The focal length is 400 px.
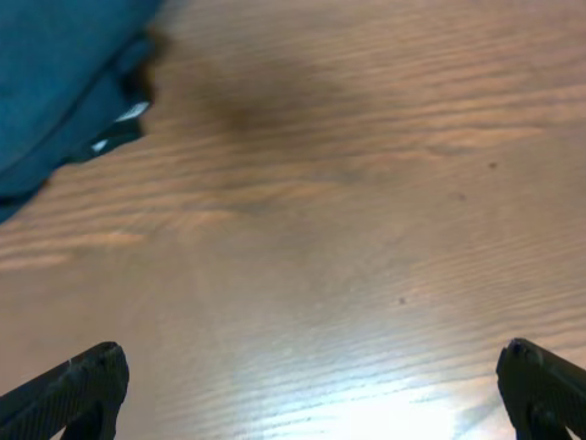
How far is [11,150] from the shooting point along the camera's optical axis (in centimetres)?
23.8

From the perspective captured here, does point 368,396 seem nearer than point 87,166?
Yes

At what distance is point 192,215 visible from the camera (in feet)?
1.07

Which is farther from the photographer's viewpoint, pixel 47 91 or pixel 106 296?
pixel 106 296

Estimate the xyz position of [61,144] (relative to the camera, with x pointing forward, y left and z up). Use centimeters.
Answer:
(27.6, 15.6, 5.1)

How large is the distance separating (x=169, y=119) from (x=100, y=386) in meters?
0.28

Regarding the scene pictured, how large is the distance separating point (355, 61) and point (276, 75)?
0.228ft

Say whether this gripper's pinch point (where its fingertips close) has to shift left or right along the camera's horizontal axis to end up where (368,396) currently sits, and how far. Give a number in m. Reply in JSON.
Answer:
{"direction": "right", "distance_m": 0.054}

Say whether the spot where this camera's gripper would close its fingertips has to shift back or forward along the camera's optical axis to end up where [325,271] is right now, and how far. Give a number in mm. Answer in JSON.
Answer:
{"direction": "forward", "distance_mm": 220}

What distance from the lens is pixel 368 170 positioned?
325mm

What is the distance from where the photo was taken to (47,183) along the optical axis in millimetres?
332

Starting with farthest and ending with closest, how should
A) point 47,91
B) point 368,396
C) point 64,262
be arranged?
point 64,262 > point 368,396 > point 47,91

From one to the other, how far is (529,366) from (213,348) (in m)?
0.26

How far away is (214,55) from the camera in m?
0.34

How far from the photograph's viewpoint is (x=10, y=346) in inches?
12.42

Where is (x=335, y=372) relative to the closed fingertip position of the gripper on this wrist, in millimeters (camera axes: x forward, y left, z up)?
(209, -29, -84)

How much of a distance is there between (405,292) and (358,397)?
89mm

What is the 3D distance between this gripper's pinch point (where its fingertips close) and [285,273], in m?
0.22

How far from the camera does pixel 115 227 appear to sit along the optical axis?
326 millimetres

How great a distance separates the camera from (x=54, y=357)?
0.31 meters

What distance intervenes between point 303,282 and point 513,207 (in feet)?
0.60

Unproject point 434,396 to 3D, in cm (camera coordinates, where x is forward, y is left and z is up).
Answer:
(29.9, -10.9, -13.6)

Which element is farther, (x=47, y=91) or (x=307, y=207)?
(x=307, y=207)

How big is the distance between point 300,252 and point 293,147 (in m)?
0.09

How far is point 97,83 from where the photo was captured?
26.0 cm

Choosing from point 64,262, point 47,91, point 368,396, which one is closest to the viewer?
point 47,91

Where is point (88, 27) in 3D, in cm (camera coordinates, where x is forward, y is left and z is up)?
(25.0, 12.6, 11.9)
